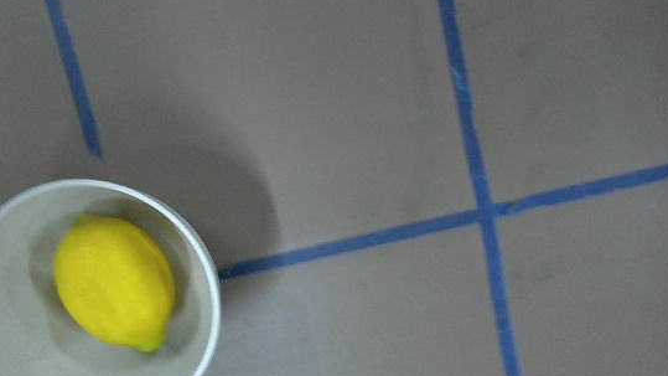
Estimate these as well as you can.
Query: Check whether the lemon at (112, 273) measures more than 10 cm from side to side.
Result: No
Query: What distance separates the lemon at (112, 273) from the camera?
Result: Roughly 340 mm.
